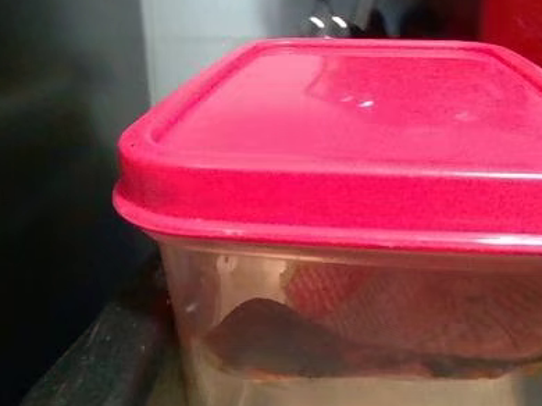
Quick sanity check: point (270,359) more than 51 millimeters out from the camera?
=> yes
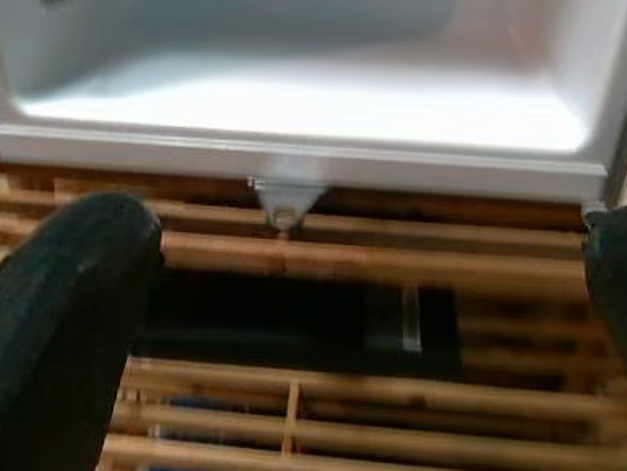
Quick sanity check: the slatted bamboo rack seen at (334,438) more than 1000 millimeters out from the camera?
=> no
